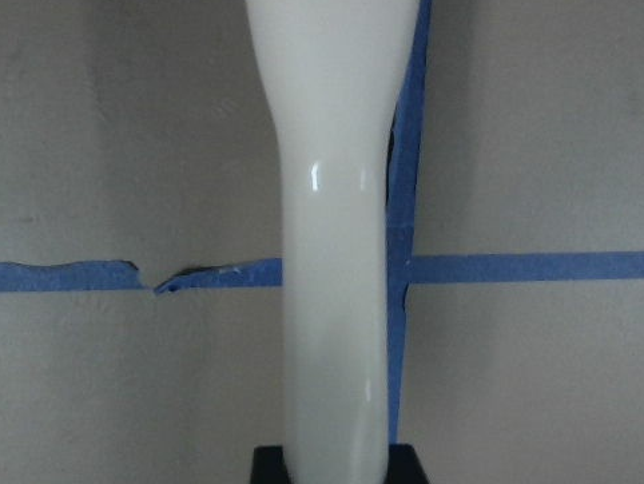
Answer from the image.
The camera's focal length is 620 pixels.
From the look of it, pixel x=556, y=170 is twenty centimetres from the camera.
As the crow flies, pixel x=291, y=92 to pixel x=353, y=269 is four centimetres.
Given pixel x=621, y=189 and pixel x=265, y=4, the farther one from the lens is pixel x=621, y=189.
Compared with pixel x=291, y=92, pixel x=545, y=312 is farther from the lens by eight centimetres.
The range from the camera to pixel x=353, y=269 is fourteen centimetres.
The z-distance from the camera to pixel x=334, y=141 is thirteen centimetres.
The distance of pixel x=265, y=4 from pixel x=556, y=170 is about twelve centimetres.
